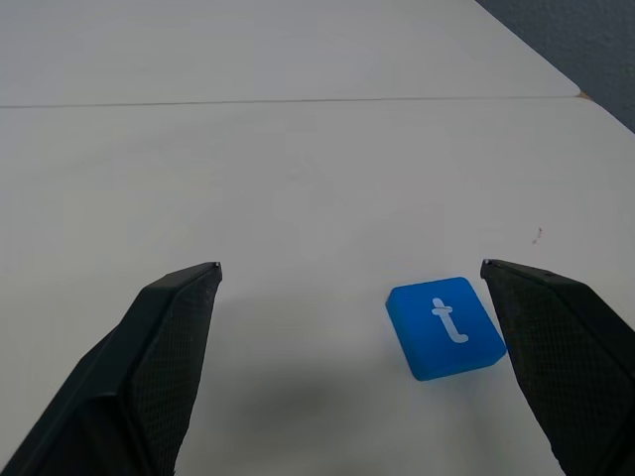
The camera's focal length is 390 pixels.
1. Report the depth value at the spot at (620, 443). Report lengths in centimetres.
About 6.1 cm
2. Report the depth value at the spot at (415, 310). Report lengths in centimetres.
About 13.3 cm
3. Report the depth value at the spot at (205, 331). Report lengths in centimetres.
About 9.1 cm
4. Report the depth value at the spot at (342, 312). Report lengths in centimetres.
About 14.0 cm
